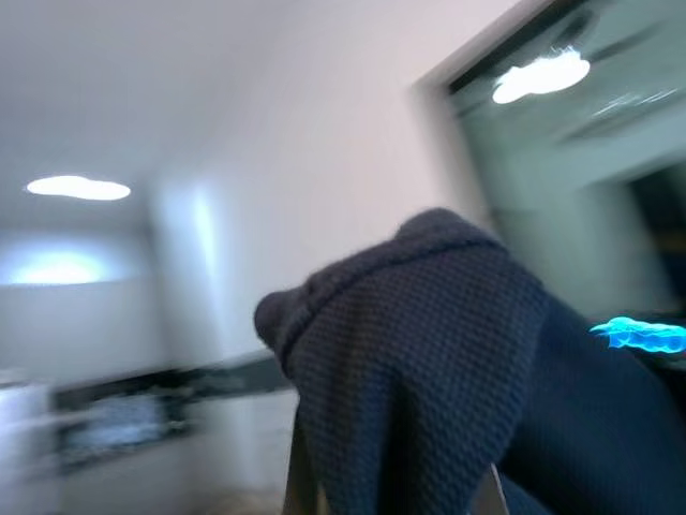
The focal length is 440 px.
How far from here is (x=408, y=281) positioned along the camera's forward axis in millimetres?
83

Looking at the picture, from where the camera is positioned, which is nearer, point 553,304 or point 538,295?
point 538,295

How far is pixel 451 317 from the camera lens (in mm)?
82

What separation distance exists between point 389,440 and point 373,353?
0.63 inches

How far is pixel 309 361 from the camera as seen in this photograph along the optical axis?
0.272 feet

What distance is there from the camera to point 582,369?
13.0 cm

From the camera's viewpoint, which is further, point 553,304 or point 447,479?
point 553,304

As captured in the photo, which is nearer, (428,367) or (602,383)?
(428,367)

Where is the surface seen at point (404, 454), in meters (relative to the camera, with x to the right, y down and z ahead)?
(0.010, 0.035, 0.078)

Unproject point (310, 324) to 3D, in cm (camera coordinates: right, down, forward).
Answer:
(-0.7, 1.3, 8.5)

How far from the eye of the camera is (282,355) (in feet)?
0.292

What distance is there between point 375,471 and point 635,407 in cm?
11.8

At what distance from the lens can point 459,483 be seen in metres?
0.075

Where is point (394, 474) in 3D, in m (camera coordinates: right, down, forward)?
(0.009, 0.040, 0.080)

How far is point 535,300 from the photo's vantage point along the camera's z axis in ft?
0.270

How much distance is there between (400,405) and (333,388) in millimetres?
12

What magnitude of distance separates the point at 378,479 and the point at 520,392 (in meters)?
0.030

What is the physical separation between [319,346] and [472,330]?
1.12 inches

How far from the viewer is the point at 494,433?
78mm

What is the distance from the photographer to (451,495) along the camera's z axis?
0.075 meters
